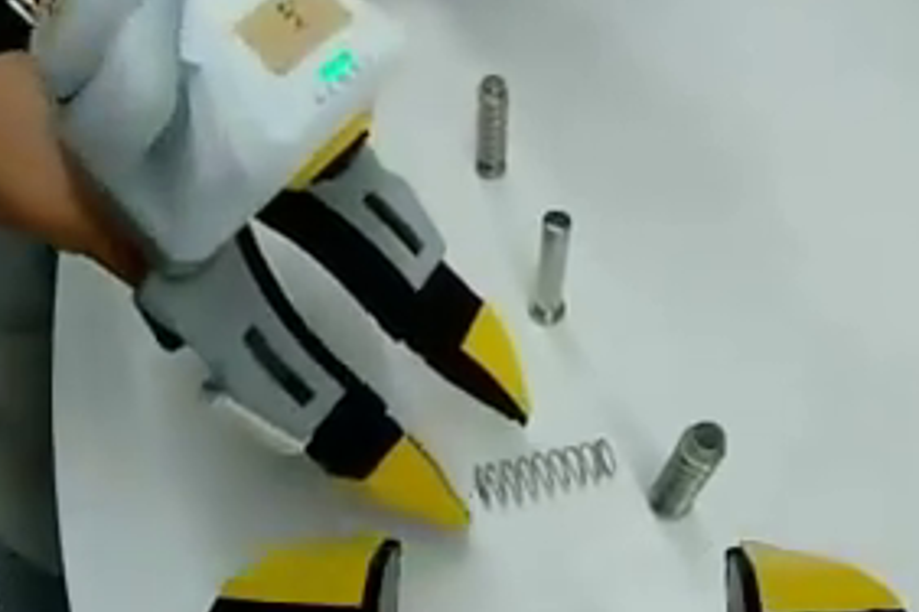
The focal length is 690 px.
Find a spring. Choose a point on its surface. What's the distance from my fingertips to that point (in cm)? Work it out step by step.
Where the fingertips would meet: pixel (569, 567), depth ≈ 12.5 cm
Spring: pixel (539, 473), depth ≈ 25.9 cm
Forward = object depth - fingertip depth = 25.9 - 12.5 = 13.4 cm
Right of the fingertips ≈ -0.8 cm
Down from the fingertips ≈ 2.4 cm
Total distance = sqrt(forward^2 + right^2 + down^2) = sqrt(13.4^2 + (-0.8)^2 + 2.4^2) = 13.6 cm
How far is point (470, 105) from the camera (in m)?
0.41
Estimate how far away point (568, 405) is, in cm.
28.0
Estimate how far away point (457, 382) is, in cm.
24.3
